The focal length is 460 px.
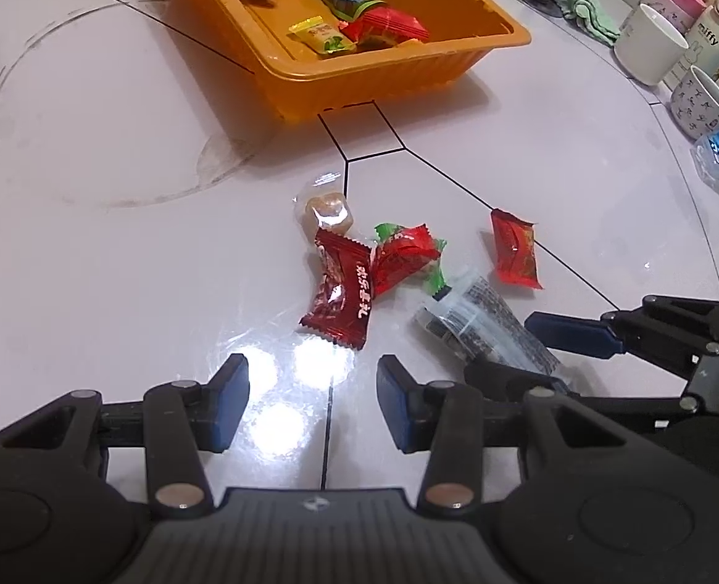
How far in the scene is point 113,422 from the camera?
8.6 centimetres

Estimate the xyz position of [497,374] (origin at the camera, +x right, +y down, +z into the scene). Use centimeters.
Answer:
(6.3, 3.8, 20.3)

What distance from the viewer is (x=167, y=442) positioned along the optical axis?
7.5cm

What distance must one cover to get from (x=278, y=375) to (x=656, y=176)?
0.416m

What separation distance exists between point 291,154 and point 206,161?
5.2 cm

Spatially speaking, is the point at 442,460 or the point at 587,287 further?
the point at 587,287

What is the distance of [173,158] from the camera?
0.795 feet

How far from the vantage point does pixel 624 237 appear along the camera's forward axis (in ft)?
1.080

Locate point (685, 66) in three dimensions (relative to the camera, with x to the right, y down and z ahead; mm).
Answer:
(485, -308, 483)

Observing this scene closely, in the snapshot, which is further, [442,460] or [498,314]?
[498,314]

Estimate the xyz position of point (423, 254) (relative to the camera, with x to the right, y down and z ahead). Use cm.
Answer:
(3.0, -1.8, 21.7)

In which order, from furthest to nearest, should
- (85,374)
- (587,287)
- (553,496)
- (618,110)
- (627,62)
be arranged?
(627,62) > (618,110) > (587,287) > (85,374) > (553,496)

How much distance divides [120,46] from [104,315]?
21.0 cm

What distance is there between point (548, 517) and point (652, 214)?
39.8 cm

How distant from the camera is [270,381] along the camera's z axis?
0.210 meters

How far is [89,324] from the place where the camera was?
0.193 m

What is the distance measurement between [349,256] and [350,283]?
0.014 m

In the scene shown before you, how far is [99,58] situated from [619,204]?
428 millimetres

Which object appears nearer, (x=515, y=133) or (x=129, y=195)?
(x=129, y=195)

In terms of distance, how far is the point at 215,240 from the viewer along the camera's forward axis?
0.230 m

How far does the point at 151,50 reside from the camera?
0.898 ft

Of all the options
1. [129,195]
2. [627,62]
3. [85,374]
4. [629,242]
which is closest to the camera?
[85,374]

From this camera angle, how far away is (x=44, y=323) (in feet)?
0.608
